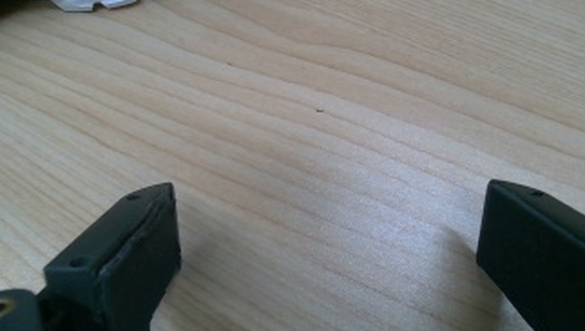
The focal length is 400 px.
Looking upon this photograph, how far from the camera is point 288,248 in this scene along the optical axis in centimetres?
10.5

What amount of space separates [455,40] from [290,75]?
0.204 feet

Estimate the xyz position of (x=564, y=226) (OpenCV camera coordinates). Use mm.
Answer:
(46, 10, 65)

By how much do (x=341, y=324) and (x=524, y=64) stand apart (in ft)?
0.361

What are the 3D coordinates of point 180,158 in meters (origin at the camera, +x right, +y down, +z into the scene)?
(-0.034, -0.002, 0.120)

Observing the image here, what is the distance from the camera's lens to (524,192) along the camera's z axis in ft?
0.259

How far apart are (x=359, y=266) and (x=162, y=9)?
12.3 centimetres

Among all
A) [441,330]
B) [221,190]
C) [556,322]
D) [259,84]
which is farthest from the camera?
[259,84]

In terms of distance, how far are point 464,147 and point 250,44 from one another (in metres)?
0.082

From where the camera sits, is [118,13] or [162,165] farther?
[118,13]

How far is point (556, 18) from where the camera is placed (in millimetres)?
148

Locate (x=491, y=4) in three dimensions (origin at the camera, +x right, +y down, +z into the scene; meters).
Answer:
(0.077, -0.063, 0.153)

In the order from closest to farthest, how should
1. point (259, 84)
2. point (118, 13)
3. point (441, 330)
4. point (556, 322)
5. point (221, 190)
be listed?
point (556, 322) → point (441, 330) → point (221, 190) → point (259, 84) → point (118, 13)

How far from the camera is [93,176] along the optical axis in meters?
0.118

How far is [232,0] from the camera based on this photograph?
15.7cm

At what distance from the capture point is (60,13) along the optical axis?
0.156m

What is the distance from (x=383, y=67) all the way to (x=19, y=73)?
128mm

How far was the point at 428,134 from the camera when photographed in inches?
4.83

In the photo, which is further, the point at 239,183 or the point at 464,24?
the point at 464,24

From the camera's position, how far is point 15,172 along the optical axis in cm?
11.9

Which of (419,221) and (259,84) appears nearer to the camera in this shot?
(419,221)

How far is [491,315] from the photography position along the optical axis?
0.095 metres

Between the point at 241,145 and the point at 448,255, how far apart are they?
0.067m
